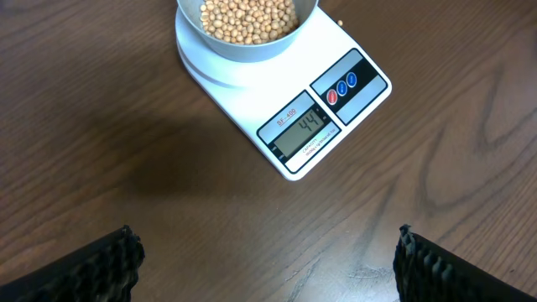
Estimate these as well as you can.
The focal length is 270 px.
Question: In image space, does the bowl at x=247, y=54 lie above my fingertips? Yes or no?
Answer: Yes

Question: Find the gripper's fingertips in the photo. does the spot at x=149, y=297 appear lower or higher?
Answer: Lower

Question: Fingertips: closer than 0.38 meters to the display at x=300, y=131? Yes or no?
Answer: Yes

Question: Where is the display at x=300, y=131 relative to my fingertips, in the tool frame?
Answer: Right by 0.030 meters, down by 0.028 meters, forward by 0.177 meters

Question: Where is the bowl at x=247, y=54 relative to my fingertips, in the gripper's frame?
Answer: Left by 0.019 meters, up by 0.044 meters, forward by 0.173 meters

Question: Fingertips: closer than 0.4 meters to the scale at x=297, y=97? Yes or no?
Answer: Yes

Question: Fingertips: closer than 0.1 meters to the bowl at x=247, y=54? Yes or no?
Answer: No

